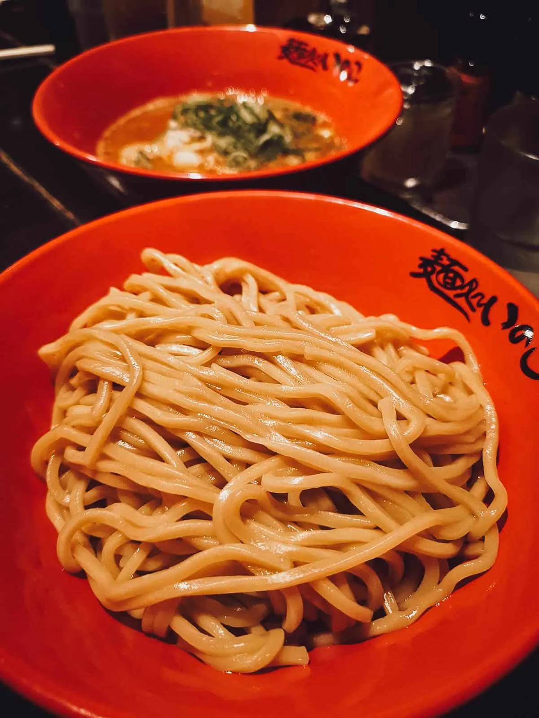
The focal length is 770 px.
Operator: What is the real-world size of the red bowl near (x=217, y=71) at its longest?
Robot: It's 8.8 inches long.
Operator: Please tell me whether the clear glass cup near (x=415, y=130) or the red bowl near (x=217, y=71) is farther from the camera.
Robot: The more distant is the red bowl.
